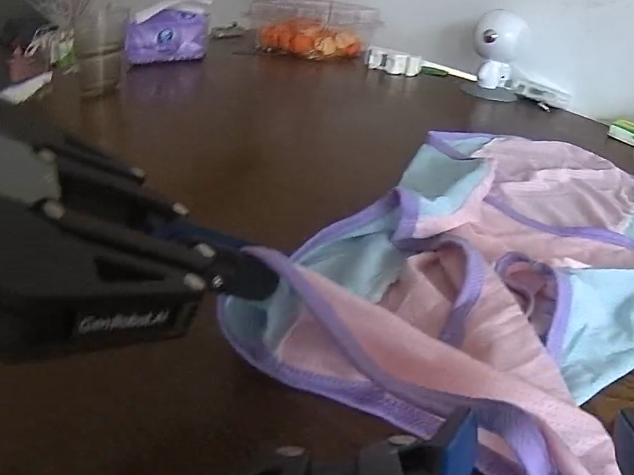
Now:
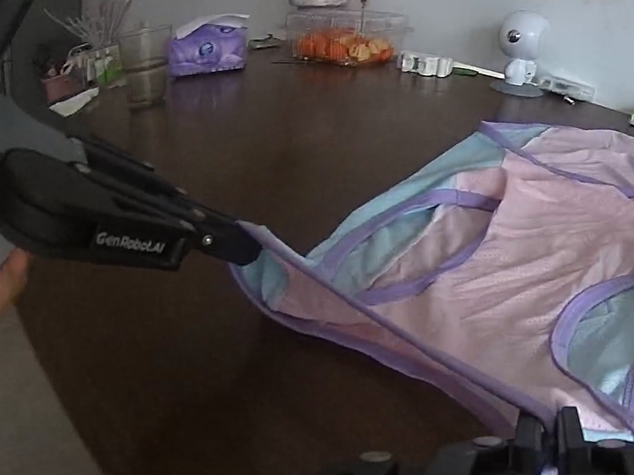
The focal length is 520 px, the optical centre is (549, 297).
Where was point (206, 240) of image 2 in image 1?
moved
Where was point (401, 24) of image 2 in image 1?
[371, 18]
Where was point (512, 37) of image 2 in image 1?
[488, 38]
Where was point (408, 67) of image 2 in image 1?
[375, 63]
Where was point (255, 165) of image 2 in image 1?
[204, 169]
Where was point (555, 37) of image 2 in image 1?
[532, 39]
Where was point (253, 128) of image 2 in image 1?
[206, 125]
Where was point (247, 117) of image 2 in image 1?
[201, 112]
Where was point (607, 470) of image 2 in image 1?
on the gripper
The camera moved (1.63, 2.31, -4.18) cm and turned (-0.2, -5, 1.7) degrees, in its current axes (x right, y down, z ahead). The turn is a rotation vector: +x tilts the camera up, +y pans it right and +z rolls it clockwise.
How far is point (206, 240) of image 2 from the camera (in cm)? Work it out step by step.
Match in image 1: it moved, so can't triangulate
Depth ≈ 19.2 cm
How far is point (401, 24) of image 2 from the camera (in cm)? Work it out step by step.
Match in image 1: (371, 18)
Lens distortion: too large to triangulate
Depth ≈ 81.9 cm
